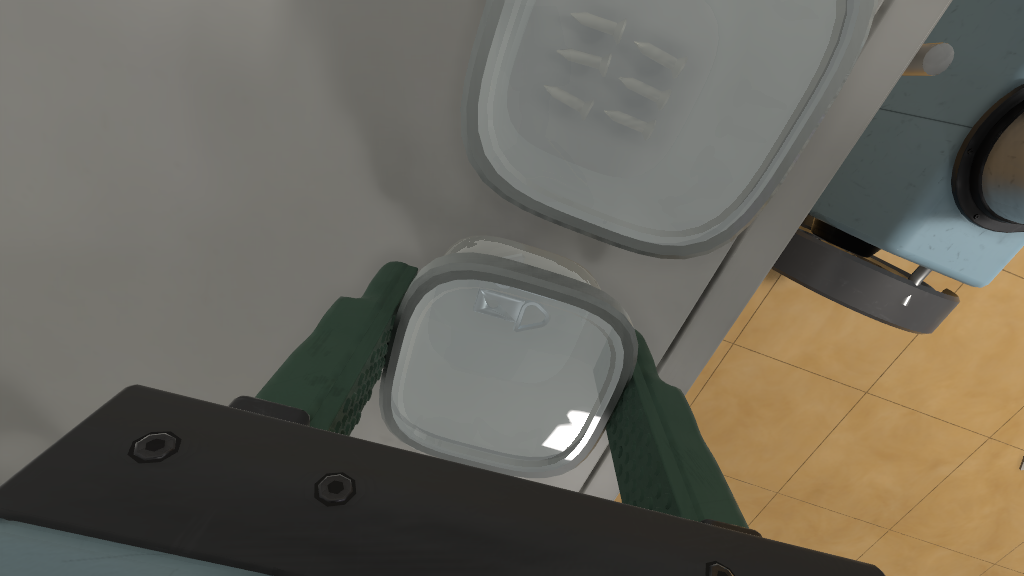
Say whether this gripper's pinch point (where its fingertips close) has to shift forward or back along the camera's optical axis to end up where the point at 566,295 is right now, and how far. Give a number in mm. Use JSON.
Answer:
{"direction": "back", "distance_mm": 40}

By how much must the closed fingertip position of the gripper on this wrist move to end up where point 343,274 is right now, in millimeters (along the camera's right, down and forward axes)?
(-66, -16, 30)

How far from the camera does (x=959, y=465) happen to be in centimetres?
126.0

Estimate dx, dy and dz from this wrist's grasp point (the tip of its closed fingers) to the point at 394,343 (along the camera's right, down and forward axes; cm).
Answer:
(-3.0, 0.3, -3.3)

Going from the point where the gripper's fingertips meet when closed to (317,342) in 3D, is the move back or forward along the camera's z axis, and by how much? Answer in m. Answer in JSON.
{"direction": "back", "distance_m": 0.055}

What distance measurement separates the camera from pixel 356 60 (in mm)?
150

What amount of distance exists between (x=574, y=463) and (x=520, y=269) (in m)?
0.06

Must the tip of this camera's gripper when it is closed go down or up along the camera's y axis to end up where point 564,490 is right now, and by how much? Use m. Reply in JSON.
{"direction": "down", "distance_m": 0.018}

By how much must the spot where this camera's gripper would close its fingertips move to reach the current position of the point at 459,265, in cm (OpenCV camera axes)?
(-1.2, -1.6, -4.2)

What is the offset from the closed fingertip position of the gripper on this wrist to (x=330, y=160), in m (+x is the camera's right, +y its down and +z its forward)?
(-0.064, -0.056, 0.011)

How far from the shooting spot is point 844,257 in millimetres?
682

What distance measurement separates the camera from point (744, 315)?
1093 millimetres

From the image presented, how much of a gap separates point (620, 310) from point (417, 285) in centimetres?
5.1

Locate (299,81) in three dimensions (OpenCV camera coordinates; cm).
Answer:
(-7.1, -6.9, 15.3)

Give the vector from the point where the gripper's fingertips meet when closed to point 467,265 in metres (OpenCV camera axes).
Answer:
(-0.010, -0.016, -0.042)

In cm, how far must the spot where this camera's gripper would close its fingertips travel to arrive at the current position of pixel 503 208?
4.3

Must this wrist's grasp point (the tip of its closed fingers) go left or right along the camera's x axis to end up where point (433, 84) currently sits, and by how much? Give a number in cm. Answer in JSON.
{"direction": "left", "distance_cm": 2.5}

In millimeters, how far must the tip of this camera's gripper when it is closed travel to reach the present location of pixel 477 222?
42

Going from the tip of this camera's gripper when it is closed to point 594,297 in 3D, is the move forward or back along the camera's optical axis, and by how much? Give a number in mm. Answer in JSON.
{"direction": "back", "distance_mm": 39}
